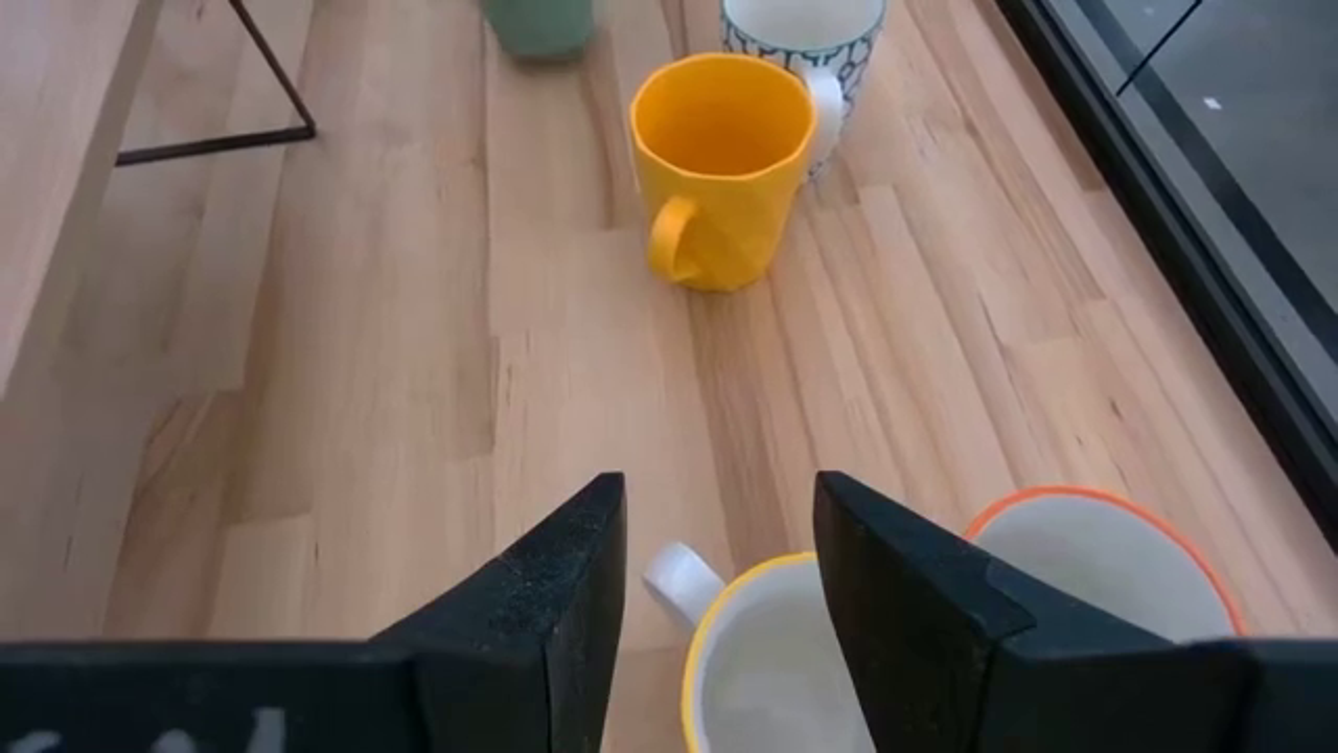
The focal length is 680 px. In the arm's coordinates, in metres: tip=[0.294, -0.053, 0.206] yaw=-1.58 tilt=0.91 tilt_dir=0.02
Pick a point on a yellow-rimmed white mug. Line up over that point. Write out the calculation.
Yellow-rimmed white mug: pixel (785, 659)
Where the gripper would land: (718, 632)
Gap right in the image ≈ 0.025 m
Gap up in the image ≈ -0.001 m
Image right, in the arm's axes = (cos(yaw), sin(yaw)) = (cos(-1.58), sin(-1.58)) = (-0.009, -1.000)
Image up, in the arm's axes = (-sin(yaw), cos(yaw)) = (1.000, -0.009)
Move = gap right × image right + gap up × image up = 0.025 × (-0.009, -1.000) + (-0.001) × (1.000, -0.009) = (-0.001, -0.025) m
Goal = tip + move = (0.294, -0.053) + (-0.001, -0.025) = (0.293, -0.078) m
Length of the move = √((-0.001)² + (-0.025)²) = 0.025 m
Already lined up (within 0.02 m)? 0.025 ≥ 0.02, so no
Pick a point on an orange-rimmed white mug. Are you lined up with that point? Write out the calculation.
Orange-rimmed white mug: pixel (1088, 576)
Where the gripper would land: (718, 632)
Gap right in the image ≈ 0.128 m
Gap up in the image ≈ 0.021 m
Image right, in the arm's axes = (cos(yaw), sin(yaw)) = (cos(-1.58), sin(-1.58)) = (-0.009, -1.000)
Image up, in the arm's axes = (-sin(yaw), cos(yaw)) = (1.000, -0.009)
Move = gap right × image right + gap up × image up = 0.128 × (-0.009, -1.000) + 0.021 × (1.000, -0.009) = (0.020, -0.128) m
Goal = tip + move = (0.294, -0.053) + (0.020, -0.128) = (0.314, -0.181) m
Length of the move = √(0.020² + (-0.128)²) = 0.130 m
Lined up (within 0.02 m)? 0.130 ≥ 0.02, so no
